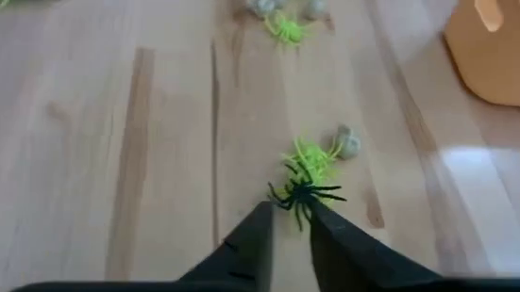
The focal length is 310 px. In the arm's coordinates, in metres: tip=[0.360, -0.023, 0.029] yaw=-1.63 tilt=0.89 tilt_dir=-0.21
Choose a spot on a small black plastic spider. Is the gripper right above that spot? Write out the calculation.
Small black plastic spider: pixel (300, 196)
Spot straight below the gripper: (276, 246)
Gap right in the picture ≈ 0.012 m
Gap up in the picture ≈ 0.025 m
Picture right, in the arm's axes = (cos(yaw), sin(yaw)) = (cos(-1.63), sin(-1.63)) = (-0.059, -0.998)
Picture up, in the arm's axes = (-sin(yaw), cos(yaw)) = (0.998, -0.059)
Move = gap right × picture right + gap up × picture up = 0.012 × (-0.059, -0.998) + 0.025 × (0.998, -0.059) = (0.024, -0.013) m
New position = tip + move = (0.360, -0.023) + (0.024, -0.013) = (0.384, -0.036) m
Length of the move = √(0.024² + (-0.013)²) = 0.027 m
Lined up (within 0.02 m)? 0.027 ≥ 0.02, so no
